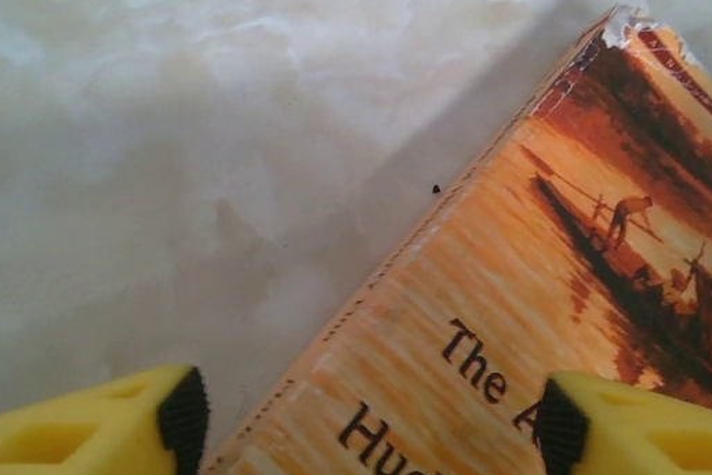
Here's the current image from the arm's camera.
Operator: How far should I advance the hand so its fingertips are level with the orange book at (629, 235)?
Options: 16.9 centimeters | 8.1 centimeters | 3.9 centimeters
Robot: 3.9 centimeters
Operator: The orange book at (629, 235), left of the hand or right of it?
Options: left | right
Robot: right
